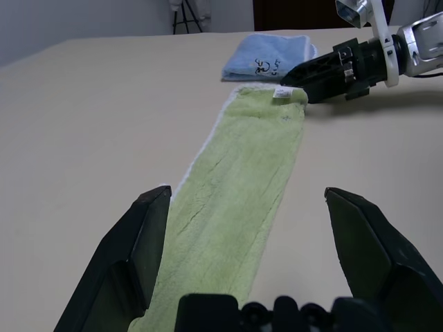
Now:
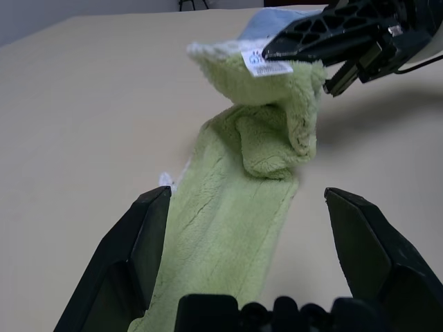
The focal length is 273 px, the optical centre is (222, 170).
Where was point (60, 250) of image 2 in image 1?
[59, 257]
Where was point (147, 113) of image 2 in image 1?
[143, 128]
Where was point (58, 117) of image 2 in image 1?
[56, 132]
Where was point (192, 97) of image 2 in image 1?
[186, 115]
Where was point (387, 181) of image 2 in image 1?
[364, 191]
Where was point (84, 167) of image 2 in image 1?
[82, 179]
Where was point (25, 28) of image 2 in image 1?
[25, 47]
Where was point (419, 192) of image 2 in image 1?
[392, 201]
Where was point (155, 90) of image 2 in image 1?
[151, 107]
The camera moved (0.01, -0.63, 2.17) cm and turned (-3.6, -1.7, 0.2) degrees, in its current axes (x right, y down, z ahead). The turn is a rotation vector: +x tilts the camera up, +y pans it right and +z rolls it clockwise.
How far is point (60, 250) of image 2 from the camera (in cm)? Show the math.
In image 1: (59, 257)
Lens distortion: small
With the camera's turn undone = (59, 257) rotated by (3.6, 1.7, -0.2) degrees = (73, 238)
Shift in x = 73 − 60 = 13 px
Pixels from centre = 73 − 222 = -149 px
Depth = (focal length × move right − pixels from centre × move ahead) ÷ shift = (273 × 0.01 − (-149) × 2.17) ÷ 13 = (2.73 − (-323.33)) ÷ 13 = 326.06 ÷ 13 = 25.1 cm
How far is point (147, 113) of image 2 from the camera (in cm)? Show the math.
In image 1: (143, 128)
Lens distortion: small
With the camera's turn undone = (143, 128) rotated by (3.6, 1.7, -0.2) degrees = (151, 111)
Shift in x = 151 − 147 = 4 px, too small to triangulate
Depth by eye ≈ 41.1 cm
